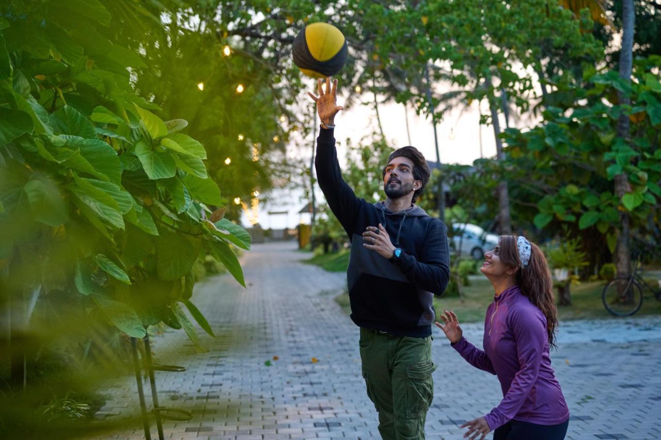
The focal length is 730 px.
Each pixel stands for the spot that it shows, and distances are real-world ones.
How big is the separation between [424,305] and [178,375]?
5.34 meters

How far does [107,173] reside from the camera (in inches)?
92.0

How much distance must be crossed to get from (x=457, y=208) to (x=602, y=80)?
795 centimetres

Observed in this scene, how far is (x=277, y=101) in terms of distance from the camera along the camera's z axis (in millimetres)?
15227

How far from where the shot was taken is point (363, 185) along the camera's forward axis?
18.0m

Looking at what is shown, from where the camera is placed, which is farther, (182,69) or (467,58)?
(467,58)

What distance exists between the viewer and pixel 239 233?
3449 millimetres

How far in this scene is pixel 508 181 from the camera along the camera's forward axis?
17.0 m

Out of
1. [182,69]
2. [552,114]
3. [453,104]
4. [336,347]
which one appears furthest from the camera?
[453,104]

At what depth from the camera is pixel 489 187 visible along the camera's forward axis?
15.3 meters

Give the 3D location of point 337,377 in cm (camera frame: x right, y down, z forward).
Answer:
(8, 176, 815)

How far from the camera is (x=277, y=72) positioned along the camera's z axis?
13117mm

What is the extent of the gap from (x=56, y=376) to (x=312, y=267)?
91.6 feet

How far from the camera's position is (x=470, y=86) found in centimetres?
1400

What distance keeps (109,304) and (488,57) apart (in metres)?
9.36

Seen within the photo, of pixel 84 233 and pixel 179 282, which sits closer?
pixel 84 233

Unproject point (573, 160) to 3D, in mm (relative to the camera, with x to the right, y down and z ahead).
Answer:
(4374, -1076, 13086)

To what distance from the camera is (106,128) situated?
2.93 meters

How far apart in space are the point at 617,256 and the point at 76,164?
1257 cm

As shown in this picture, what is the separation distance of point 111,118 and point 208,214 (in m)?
0.94

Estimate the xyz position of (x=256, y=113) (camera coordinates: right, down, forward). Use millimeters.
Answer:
(-543, -788, 5371)

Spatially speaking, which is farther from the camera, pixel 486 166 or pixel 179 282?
pixel 486 166

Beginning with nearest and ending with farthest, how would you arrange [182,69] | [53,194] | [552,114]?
[53,194], [182,69], [552,114]
